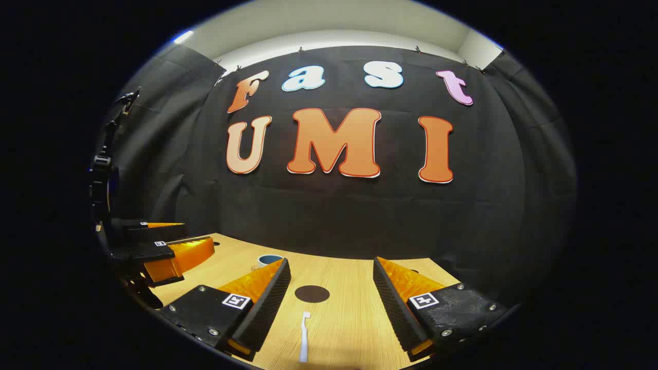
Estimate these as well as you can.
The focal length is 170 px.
Operator: Depth of the spot at pixel (246, 234) minus depth of the spot at pixel (457, 236)?
1: 7.9 inches
2: 4.5 inches
Robot: 1: 7.9 inches
Operator: what depth is the coaster seen at (312, 293) at
1: 21.7 inches
2: 8.4 inches
3: 13.5 inches
Robot: 3: 13.5 inches
Operator: From the camera, how far is the spot at pixel (199, 136)?
1: 16.5 inches
2: 27.1 inches
3: 44.6 inches
4: 10.0 inches
Robot: 2: 27.1 inches
Operator: I need the actual distance from the spot at pixel (373, 92) to the coaster seen at (312, 293), not the on-screen one.
1: 31.6 inches
2: 18.9 inches
Robot: 1: 31.6 inches
